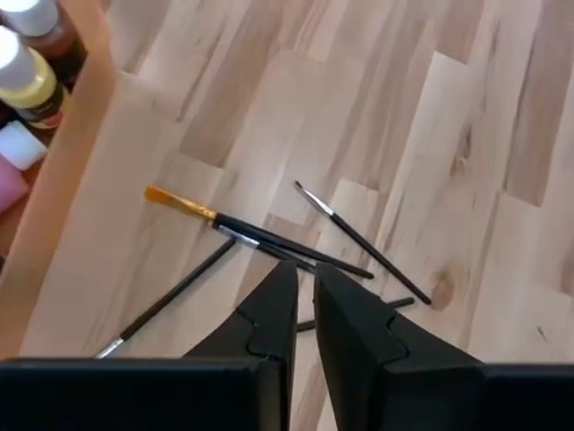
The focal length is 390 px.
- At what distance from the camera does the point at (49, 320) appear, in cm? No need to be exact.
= 26
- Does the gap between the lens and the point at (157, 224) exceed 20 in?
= no
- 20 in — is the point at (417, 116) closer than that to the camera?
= yes
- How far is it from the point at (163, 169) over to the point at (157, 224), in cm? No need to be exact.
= 4
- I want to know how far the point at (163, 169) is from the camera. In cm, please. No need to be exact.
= 29
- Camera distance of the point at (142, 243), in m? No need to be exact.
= 0.28
